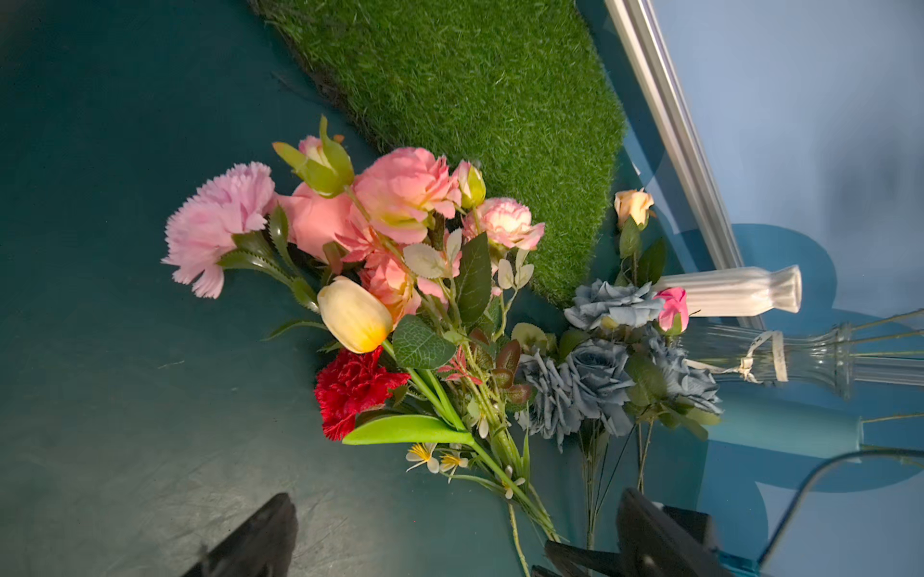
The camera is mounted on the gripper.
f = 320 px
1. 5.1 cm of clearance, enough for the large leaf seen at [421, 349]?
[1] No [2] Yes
[2]
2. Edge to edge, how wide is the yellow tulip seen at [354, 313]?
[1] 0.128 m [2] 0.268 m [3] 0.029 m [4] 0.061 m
[3]
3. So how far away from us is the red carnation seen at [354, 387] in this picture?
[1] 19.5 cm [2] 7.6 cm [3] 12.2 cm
[1]
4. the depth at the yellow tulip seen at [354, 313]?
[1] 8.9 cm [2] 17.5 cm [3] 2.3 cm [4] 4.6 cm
[2]
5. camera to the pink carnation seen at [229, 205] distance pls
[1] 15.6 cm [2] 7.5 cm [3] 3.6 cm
[1]
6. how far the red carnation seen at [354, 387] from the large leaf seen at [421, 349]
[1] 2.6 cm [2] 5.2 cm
[2]
